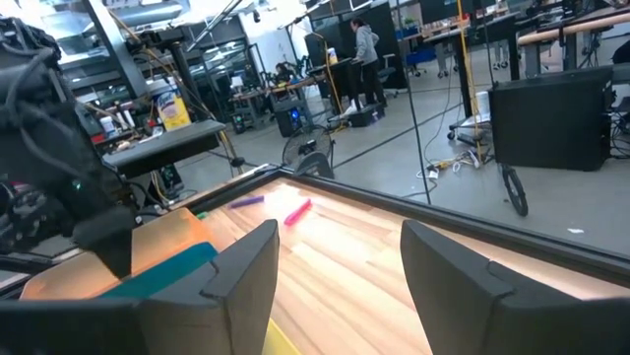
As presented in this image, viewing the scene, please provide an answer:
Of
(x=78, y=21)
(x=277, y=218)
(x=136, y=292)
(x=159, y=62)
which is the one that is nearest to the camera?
(x=136, y=292)

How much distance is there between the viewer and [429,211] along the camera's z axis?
449 millimetres

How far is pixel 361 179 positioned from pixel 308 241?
2.338 m

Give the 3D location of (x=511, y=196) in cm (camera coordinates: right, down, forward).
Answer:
(107.5, 9.3, 170.1)

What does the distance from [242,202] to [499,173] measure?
6.425 feet

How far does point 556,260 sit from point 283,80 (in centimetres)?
496.8

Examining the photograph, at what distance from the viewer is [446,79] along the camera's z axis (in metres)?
4.673

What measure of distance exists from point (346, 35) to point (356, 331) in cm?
450.0

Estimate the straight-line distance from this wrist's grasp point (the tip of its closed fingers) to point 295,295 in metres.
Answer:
0.302

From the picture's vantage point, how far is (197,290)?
6.0 centimetres

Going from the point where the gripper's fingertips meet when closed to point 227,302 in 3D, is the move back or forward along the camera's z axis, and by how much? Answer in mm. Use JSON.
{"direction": "back", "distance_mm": 51}

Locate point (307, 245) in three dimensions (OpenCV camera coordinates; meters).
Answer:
(-0.007, 0.100, 0.485)

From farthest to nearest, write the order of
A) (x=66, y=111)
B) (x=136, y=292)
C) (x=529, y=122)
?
1. (x=529, y=122)
2. (x=136, y=292)
3. (x=66, y=111)

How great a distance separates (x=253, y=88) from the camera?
522.0 cm

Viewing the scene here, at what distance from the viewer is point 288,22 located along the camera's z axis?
4890mm

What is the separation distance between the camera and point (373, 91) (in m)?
4.483

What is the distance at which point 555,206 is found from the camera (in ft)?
5.242

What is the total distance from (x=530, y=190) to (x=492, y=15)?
6.233 ft

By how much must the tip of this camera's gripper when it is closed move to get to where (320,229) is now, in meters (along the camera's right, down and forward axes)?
(0.003, 0.063, 0.410)

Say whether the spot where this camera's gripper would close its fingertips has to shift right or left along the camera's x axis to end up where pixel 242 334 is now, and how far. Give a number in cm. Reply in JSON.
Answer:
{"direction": "left", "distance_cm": 2.5}

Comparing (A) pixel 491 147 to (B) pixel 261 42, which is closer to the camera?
(A) pixel 491 147

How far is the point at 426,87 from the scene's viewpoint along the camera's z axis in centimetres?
483.9

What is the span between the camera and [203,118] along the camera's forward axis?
1.388 m

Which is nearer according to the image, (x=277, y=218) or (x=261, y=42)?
(x=277, y=218)

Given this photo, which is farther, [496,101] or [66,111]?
[496,101]

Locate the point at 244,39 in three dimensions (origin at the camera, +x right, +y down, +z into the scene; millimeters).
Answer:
(-1064, -2201, 5013)

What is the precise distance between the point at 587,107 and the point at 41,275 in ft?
7.724
